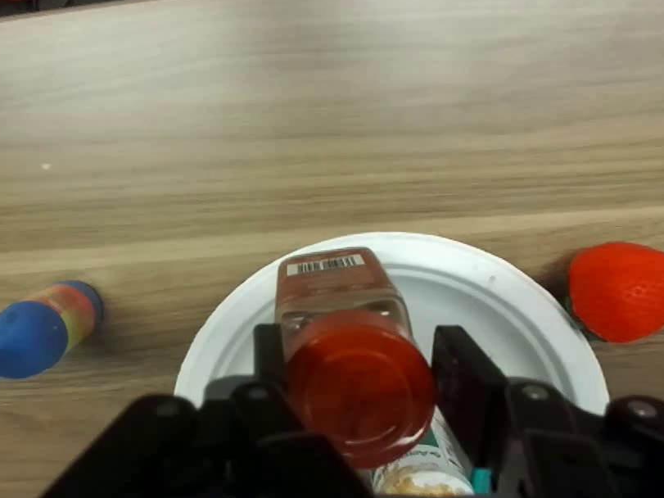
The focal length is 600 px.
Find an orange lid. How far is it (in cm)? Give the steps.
Position in the image: (359, 372)
Opposite edges: (310, 324), (410, 448)
Apparent size = √((410 − 310)² + (448 − 324)²) = 159 px
Physical size ≈ 4.4 cm
Distance = focal length × physical size ÷ apparent size = 600 × 4.4 ÷ 159 = 16.6 cm
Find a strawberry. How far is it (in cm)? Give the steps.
Position in the image: (629, 279)
Opposite edges: (622, 342), (631, 243)
Apparent size = √((631 − 622)² + (342 − 243)²) = 99 px
Physical size ≈ 4.4 cm
Distance = focal length × physical size ÷ apparent size = 600 × 4.4 ÷ 99 = 26.7 cm
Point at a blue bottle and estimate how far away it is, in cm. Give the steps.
Position in the image: (42, 324)
Opposite edges: (5, 309), (37, 373)
Apparent size = √((37 − 5)² + (373 − 309)²) = 72 px
Physical size ≈ 3.1 cm
Distance = focal length × physical size ÷ apparent size = 600 × 3.1 ÷ 72 = 25.8 cm
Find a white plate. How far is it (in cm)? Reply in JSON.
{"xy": [462, 286], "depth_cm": 28.9}
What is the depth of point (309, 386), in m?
0.16
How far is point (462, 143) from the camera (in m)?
0.29
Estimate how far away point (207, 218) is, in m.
0.31
